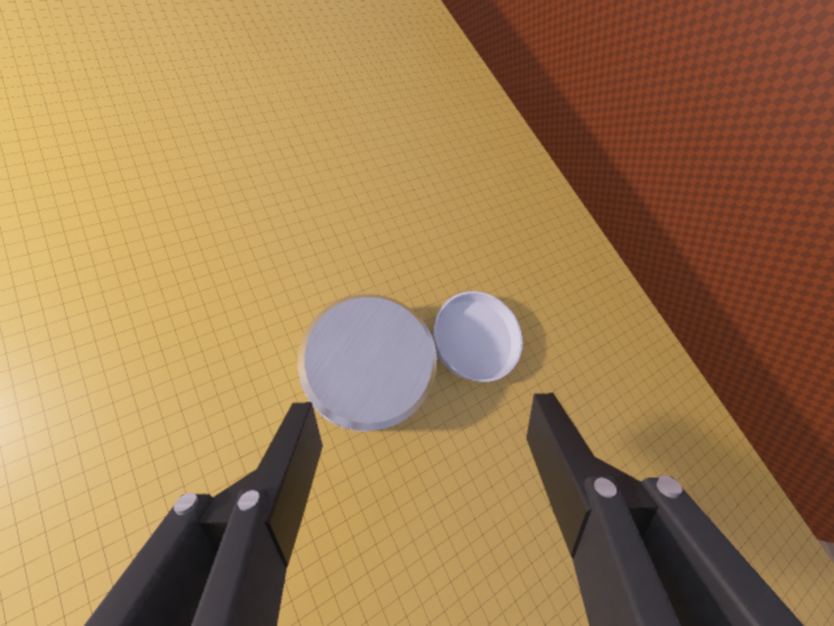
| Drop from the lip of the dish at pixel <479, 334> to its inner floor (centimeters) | 1.1 |
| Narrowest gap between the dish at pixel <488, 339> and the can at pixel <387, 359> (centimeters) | 0.7 |
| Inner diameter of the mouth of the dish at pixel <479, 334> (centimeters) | 6.6 |
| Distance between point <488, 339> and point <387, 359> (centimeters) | 9.1 |
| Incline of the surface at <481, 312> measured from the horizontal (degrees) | 1 |
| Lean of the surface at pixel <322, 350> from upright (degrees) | 90 |
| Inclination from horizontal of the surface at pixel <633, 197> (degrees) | 90 |
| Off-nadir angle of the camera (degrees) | 24 |
